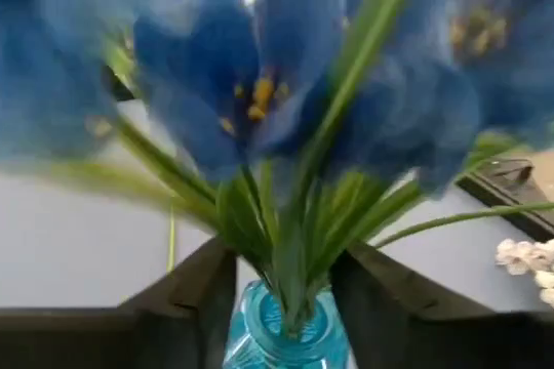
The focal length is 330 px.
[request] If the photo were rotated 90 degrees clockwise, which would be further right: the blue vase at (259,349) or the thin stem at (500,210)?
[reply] the thin stem
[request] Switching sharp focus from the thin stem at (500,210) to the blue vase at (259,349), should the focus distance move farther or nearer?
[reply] nearer
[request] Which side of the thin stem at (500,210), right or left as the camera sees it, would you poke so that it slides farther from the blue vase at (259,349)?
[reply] left
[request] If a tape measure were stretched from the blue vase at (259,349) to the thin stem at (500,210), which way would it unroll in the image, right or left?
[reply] right
